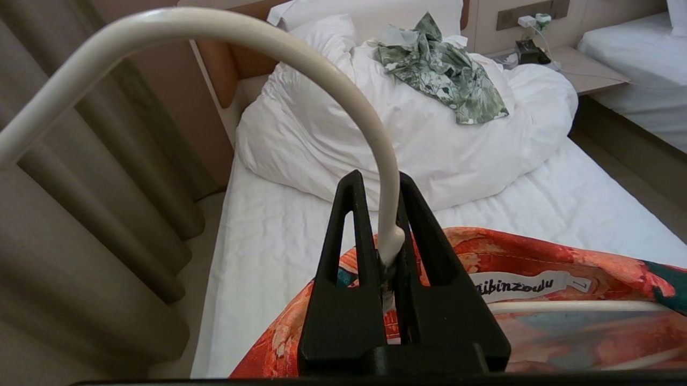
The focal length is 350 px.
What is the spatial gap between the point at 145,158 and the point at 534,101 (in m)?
1.607

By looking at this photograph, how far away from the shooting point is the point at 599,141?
1.856 m

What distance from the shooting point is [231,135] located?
148.9 cm

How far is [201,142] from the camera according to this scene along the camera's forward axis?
1977mm

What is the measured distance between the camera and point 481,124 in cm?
94.2

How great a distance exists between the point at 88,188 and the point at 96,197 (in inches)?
2.04

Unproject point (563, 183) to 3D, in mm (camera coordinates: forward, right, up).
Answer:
(1004, 634, 46)

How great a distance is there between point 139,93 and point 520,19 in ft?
6.249

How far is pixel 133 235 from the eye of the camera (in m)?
1.396

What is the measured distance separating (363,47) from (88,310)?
43.92 inches

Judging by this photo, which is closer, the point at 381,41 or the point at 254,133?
the point at 381,41

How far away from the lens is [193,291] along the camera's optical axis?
5.535 feet

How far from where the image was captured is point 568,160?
1.074 m

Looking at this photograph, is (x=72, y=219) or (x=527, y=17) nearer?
(x=72, y=219)

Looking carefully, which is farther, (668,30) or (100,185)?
(668,30)

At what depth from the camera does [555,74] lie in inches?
48.21

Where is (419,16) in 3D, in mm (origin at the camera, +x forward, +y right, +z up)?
(1365, 298, 716)

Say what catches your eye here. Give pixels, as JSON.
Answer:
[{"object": "shirt collar", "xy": [536, 252]}, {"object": "hanger", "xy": [343, 91]}]
